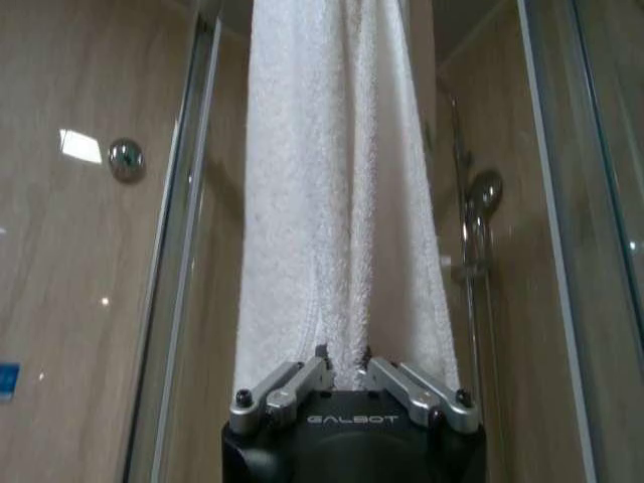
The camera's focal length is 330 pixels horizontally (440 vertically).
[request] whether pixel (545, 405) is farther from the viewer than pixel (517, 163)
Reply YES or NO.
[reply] NO
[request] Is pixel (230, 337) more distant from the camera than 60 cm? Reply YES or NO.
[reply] YES
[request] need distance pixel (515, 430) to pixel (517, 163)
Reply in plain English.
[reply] They're about 53.0 cm apart.
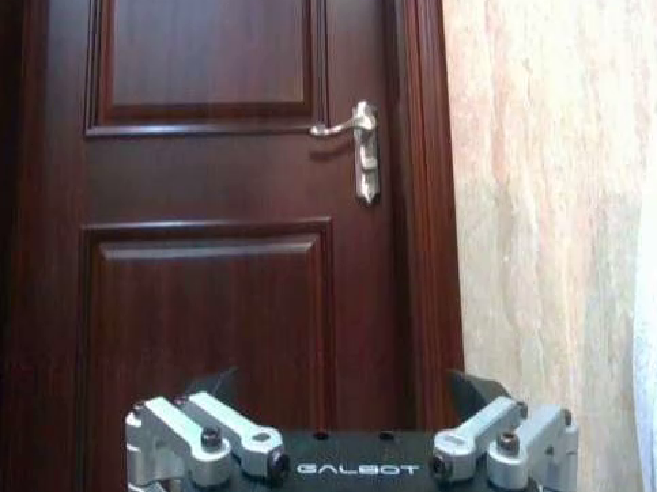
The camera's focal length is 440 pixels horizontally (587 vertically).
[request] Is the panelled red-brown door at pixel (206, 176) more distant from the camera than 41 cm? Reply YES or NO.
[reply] YES
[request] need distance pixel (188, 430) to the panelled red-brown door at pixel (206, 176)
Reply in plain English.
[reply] They're about 69.1 cm apart.
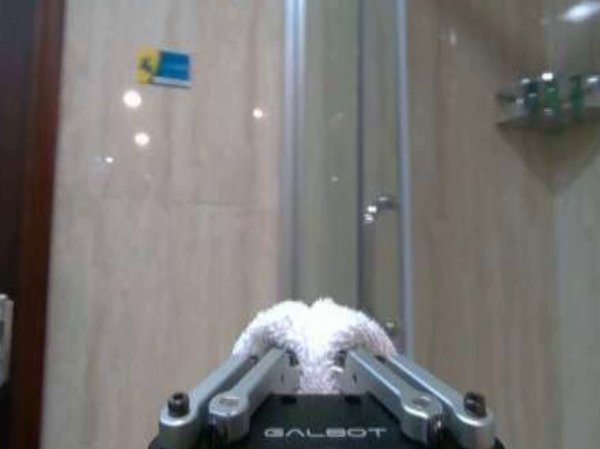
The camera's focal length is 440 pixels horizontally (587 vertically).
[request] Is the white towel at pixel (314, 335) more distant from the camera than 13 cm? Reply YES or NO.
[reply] YES
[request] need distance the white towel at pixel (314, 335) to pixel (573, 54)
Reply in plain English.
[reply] They're about 145.5 cm apart.
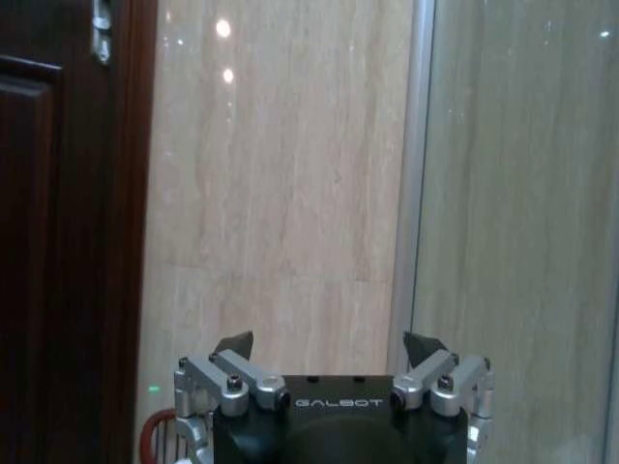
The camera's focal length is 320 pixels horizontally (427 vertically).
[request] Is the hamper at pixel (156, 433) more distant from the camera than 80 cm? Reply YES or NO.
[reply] NO
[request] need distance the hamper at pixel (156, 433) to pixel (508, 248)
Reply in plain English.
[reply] They're about 78.8 cm apart.
